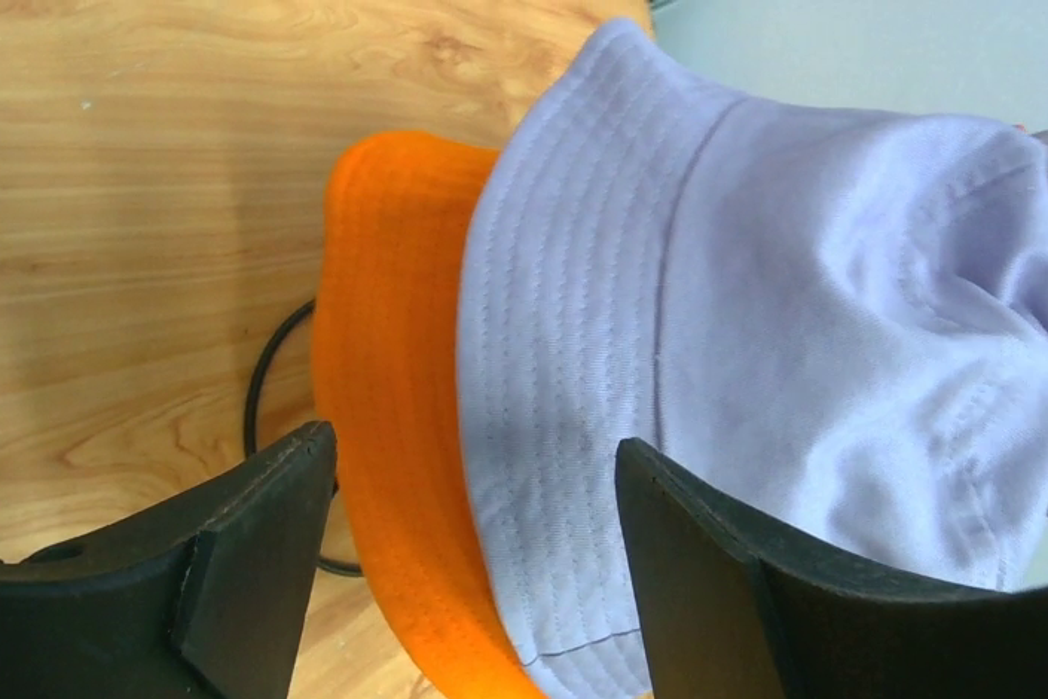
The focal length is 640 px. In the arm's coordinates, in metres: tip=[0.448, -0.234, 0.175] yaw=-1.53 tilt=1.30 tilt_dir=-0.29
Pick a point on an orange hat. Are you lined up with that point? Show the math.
Orange hat: at (411, 177)
Spot straight below the gripper: (171, 477)
Error right in the picture ≈ 0.012 m
Error up in the picture ≈ 0.092 m
Picture right, in the arm's axes = (cos(yaw), sin(yaw)) = (cos(-1.53), sin(-1.53)) = (0.041, -0.999)
Picture up, in the arm's axes = (-sin(yaw), cos(yaw)) = (0.999, 0.041)
Move = error right × picture right + error up × picture up = 0.012 × (0.041, -0.999) + 0.092 × (0.999, 0.041) = (0.092, -0.008) m
Target = tip + move = (0.448, -0.234) + (0.092, -0.008) = (0.540, -0.242) m
Length of the move = √(0.092² + (-0.008)²) = 0.092 m
Lined up (within 0.02 m)? 0.092 ≥ 0.02, so no
